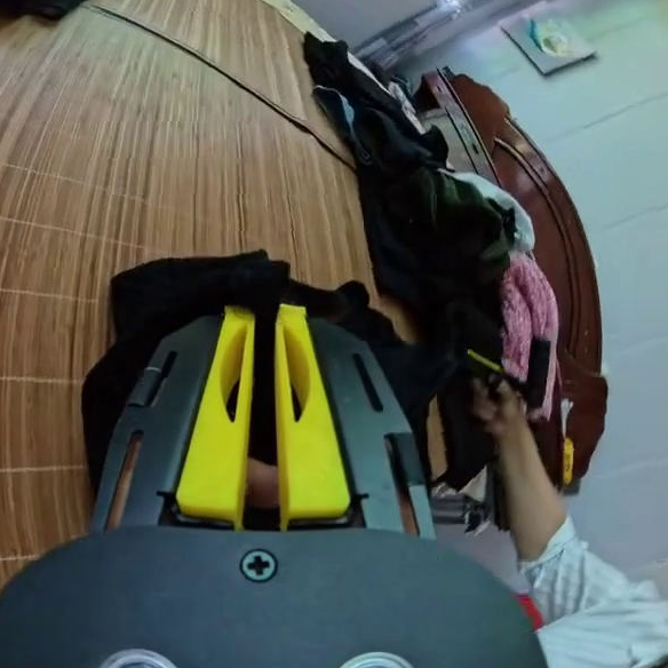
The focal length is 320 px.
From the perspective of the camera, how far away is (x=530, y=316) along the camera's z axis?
1168 mm

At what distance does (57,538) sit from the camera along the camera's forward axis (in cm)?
19.2

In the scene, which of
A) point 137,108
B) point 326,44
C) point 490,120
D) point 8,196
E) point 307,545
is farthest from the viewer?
point 490,120

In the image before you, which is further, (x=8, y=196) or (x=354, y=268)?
(x=354, y=268)

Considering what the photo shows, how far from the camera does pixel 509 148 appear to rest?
1.89 meters

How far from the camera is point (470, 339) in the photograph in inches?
36.84

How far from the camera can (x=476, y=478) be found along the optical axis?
4.701 feet

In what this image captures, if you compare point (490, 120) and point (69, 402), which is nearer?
point (69, 402)

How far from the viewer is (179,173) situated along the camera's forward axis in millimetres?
394

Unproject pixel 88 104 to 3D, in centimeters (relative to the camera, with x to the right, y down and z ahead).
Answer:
(-31.8, -31.7, 28.0)

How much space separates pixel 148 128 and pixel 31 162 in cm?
19.0

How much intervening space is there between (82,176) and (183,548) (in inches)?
16.48

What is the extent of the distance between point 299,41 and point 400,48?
1999 mm

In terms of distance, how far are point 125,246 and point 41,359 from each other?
16.5 centimetres

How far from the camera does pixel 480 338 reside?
942mm

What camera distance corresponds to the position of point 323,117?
0.84 metres

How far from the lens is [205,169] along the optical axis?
17.18 inches

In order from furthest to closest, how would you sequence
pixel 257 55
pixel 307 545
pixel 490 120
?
1. pixel 490 120
2. pixel 257 55
3. pixel 307 545

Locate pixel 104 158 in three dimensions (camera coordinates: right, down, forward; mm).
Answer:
(-282, -226, 300)

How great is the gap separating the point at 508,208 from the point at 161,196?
1.18 meters

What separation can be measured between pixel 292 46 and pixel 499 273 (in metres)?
1.04

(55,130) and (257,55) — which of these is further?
(257,55)

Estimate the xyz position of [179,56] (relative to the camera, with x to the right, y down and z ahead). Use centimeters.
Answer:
(-26.7, -53.5, 42.3)
